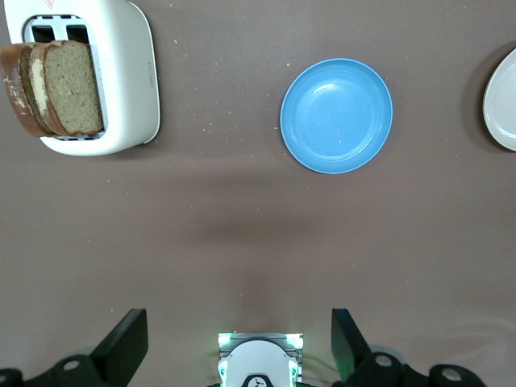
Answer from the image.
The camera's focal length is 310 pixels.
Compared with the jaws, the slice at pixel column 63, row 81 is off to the left.
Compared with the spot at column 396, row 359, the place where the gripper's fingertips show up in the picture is higher.
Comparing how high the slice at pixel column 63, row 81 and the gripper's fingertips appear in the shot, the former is higher.
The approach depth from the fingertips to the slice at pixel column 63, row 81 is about 0.209 m.
